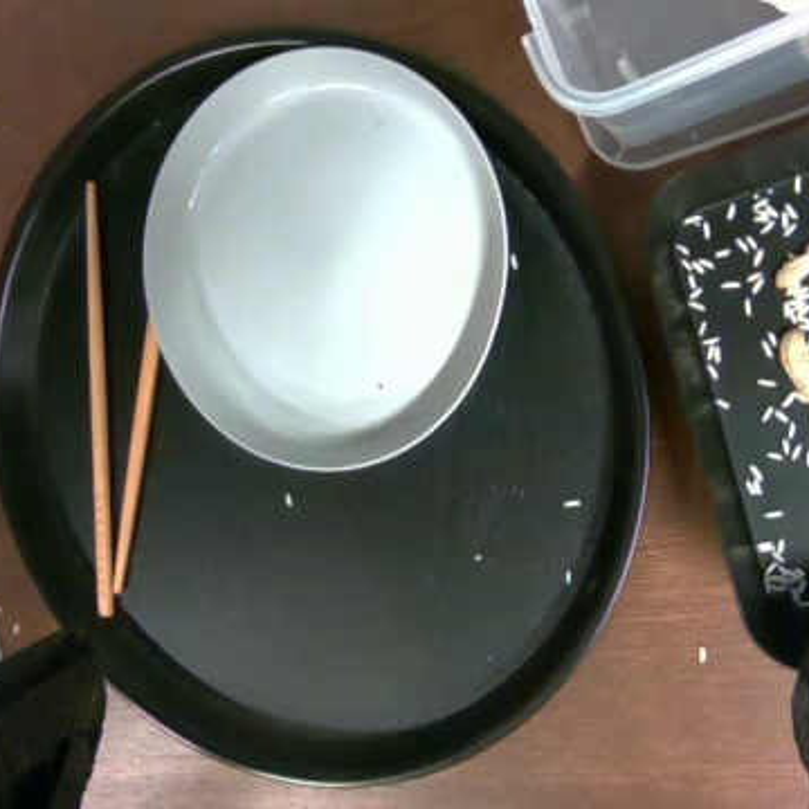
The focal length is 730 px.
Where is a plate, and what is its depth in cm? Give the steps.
Location: (324, 246)
Edge pixels: (325, 48), (325, 470)
Size in pixels = 470 - 48 = 422 px
Physical size ≈ 18.8 cm
Distance = focal length × physical size / size in pixels = 730 × 18.8 / 422 = 32.5 cm
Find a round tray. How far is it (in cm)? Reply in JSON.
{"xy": [358, 619], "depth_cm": 36.3}
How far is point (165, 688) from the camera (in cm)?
40.5
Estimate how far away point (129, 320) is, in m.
0.393
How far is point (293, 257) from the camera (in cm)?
35.2
